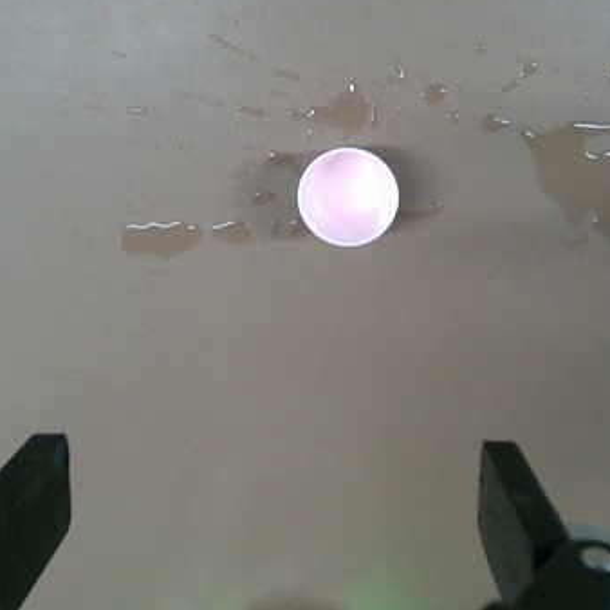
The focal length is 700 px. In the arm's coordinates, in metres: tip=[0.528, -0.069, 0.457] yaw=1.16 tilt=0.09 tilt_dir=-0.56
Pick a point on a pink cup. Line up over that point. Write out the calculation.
Pink cup: pixel (347, 190)
Going straight down, the gripper lands at: (313, 205)
Gap right in the image ≈ 0.028 m
Gap up in the image ≈ 0.009 m
Image right, in the arm's axes = (cos(yaw), sin(yaw)) = (cos(1.16), sin(1.16)) = (0.399, 0.917)
Image up, in the arm's axes = (-sin(yaw), cos(yaw)) = (-0.917, 0.399)
Move = gap right * image right + gap up * image up = 0.028 * (0.399, 0.917) + 0.009 * (-0.917, 0.399) = (0.003, 0.029) m
Goal = tip + move = (0.528, -0.069) + (0.003, 0.029) = (0.531, -0.040) m
Distance to move = sqrt(0.003^2 + 0.029^2) = 0.029 m
Lined up before the move (within 0.02 m)? 0.029 >= 0.02, so no
